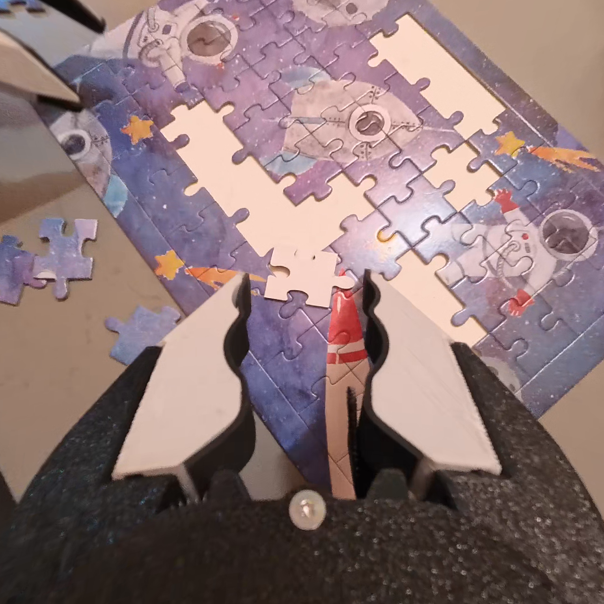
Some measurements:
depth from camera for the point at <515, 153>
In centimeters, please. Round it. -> That's 17 cm.
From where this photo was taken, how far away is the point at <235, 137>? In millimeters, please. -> 175 mm or so.
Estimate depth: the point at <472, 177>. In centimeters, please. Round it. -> The camera is 17 cm from the point at <472, 177>.
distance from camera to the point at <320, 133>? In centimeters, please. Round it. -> Close to 17 cm.
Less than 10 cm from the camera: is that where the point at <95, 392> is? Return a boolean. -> false
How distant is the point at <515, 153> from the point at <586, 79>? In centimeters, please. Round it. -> Just about 6 cm.
